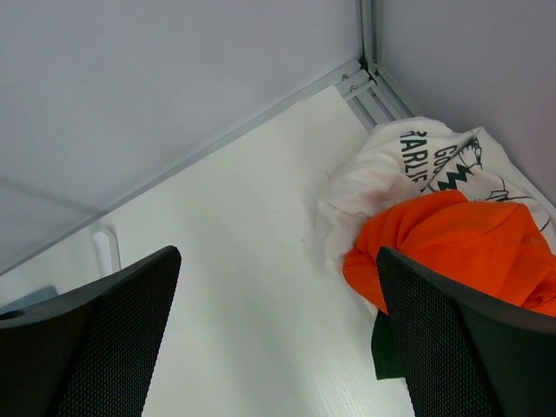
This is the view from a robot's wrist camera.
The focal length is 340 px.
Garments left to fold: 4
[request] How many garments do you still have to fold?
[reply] 4 garments left.
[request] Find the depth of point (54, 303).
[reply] Maybe 85 mm.
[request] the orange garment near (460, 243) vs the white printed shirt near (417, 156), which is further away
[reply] The white printed shirt is the more distant one.
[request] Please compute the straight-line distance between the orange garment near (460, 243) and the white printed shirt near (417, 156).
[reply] Estimated: 141 mm.
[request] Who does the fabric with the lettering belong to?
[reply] I can't tell who owns it from here.
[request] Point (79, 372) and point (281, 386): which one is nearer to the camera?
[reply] Point (79, 372), by the look of it.
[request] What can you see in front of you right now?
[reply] I see a bright orange cloth, a white cloth with dark lettering, a bit of dark green fabric, a white rounded object and something bluish at the left edge.
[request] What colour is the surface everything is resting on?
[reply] It's white.
